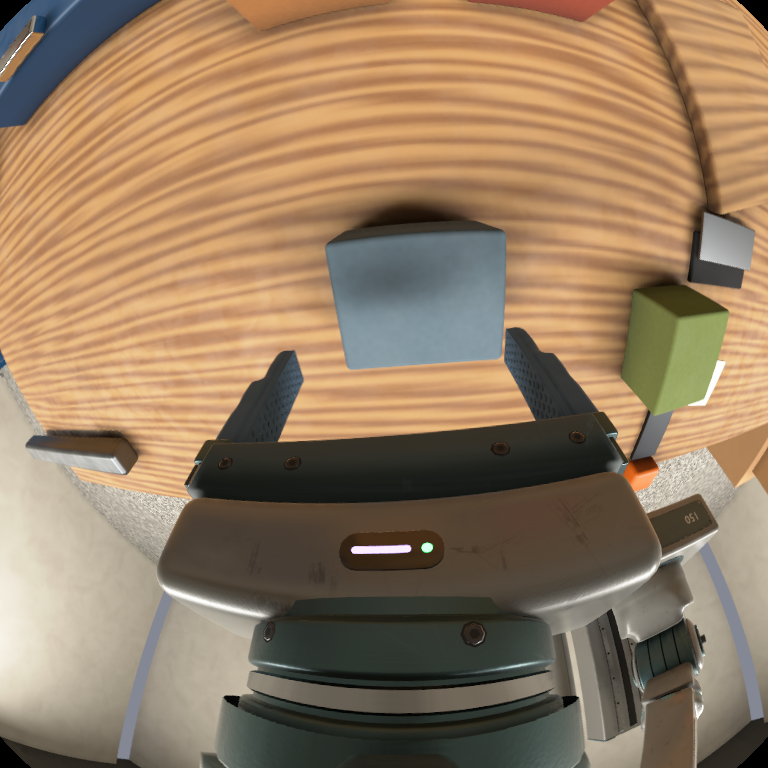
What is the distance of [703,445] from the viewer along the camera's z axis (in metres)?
0.36

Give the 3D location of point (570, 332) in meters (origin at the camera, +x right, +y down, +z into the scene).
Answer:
(0.185, -0.051, 0.271)

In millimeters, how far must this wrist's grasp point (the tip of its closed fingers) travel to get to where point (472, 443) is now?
96

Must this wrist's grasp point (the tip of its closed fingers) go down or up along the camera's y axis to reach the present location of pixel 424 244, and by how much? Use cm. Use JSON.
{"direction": "up", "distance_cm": 6.5}

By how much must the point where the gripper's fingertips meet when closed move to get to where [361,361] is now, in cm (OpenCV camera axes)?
(-2.4, 0.0, 5.1)

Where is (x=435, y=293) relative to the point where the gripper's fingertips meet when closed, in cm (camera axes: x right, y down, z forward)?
(2.3, -4.0, 2.2)

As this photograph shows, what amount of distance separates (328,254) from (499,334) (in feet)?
0.40

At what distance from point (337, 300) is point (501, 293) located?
0.339 feet

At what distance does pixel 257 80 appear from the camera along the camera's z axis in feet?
0.51

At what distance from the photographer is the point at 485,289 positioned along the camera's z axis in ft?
0.60

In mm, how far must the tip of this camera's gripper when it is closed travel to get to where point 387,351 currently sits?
47

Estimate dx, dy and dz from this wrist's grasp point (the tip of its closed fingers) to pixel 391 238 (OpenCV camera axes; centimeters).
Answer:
(-0.4, -6.8, 0.5)

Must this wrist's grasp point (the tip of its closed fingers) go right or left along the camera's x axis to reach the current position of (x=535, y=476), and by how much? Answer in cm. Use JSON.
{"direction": "right", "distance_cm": 2.4}

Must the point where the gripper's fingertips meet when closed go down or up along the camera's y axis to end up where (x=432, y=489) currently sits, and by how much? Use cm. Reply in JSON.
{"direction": "down", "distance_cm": 3.8}

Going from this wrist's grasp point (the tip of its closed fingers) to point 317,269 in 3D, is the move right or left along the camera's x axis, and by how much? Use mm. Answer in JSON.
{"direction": "left", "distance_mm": 65}

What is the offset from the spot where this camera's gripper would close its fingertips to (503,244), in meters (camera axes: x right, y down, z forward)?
(0.062, -0.067, 0.003)

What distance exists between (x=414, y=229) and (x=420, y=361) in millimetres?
88

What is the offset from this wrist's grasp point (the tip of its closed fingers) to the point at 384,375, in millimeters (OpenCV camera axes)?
(-8, 7, 145)

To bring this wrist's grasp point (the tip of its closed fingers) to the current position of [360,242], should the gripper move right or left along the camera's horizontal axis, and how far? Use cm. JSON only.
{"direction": "left", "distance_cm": 2.2}

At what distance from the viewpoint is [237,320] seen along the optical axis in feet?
0.92
